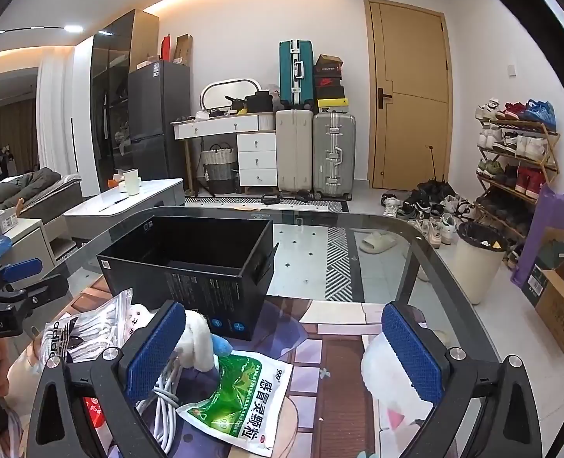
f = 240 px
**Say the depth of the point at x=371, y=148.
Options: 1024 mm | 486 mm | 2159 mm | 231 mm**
2159 mm

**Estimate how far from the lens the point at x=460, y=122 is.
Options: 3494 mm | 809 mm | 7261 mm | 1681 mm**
1681 mm

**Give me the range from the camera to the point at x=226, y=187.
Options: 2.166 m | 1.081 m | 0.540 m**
2.166 m

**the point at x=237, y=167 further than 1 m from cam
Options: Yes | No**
Yes

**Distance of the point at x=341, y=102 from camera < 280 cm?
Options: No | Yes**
Yes

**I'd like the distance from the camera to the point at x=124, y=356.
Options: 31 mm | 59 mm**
59 mm

